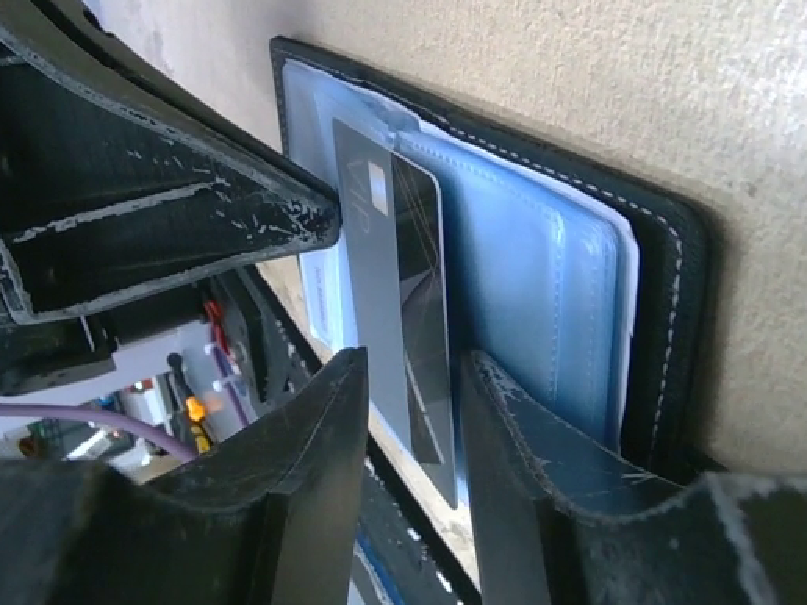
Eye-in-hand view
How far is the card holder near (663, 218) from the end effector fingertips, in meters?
approximately 0.073 meters

